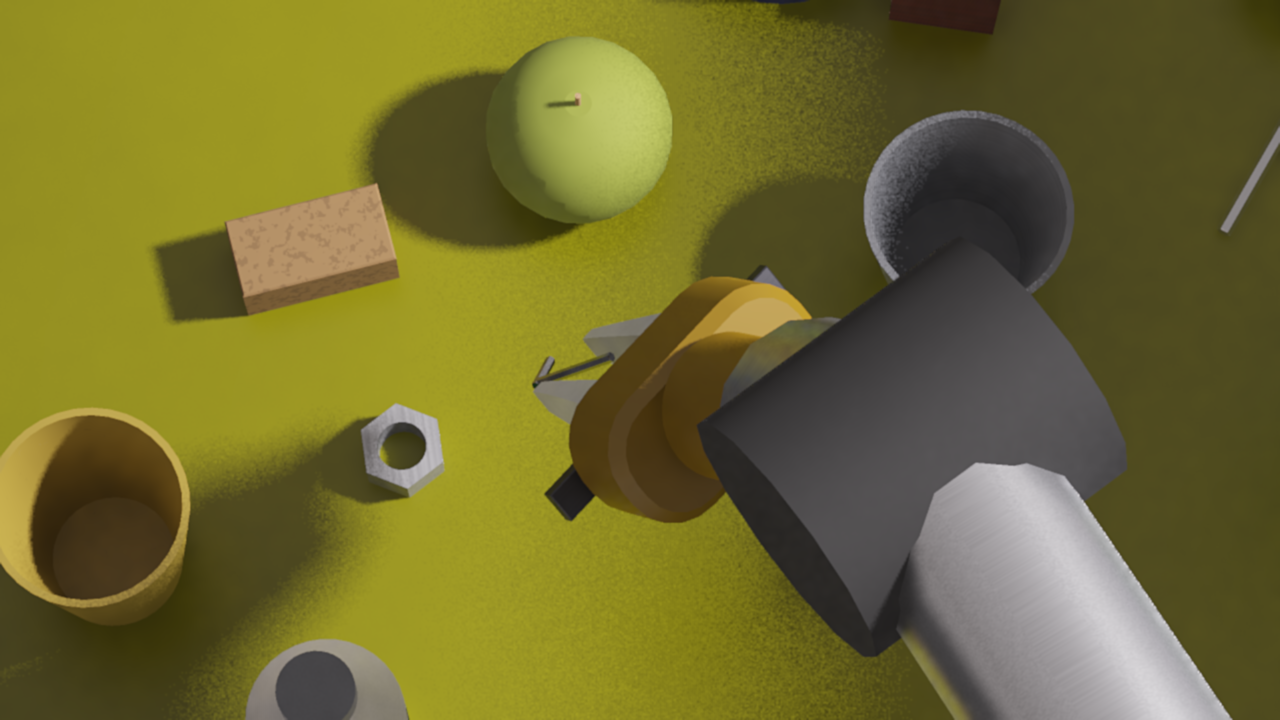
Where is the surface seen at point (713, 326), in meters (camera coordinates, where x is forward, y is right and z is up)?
(1.660, 0.027, 0.013)

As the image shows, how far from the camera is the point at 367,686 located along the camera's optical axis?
5.541ft

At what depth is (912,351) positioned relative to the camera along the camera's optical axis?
150.7cm

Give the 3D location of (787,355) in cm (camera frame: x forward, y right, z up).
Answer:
(156.7, 5.2, 0.2)

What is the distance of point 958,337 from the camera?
4.937 ft

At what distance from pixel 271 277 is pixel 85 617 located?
0.163 meters

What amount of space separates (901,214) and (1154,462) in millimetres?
150

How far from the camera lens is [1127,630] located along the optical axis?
1.476m

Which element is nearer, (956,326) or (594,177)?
(956,326)

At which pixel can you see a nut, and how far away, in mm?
[394, 425], 1865 mm

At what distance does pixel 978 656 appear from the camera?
1.481 meters

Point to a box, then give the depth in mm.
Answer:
(312, 249), 1866 mm

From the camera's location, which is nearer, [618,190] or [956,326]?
[956,326]

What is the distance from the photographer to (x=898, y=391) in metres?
1.499

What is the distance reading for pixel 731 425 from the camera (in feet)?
4.966

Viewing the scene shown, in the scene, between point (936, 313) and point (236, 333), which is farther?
point (236, 333)

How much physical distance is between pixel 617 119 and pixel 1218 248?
0.268 m

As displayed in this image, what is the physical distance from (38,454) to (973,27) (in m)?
0.445

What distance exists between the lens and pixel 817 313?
74.46 inches
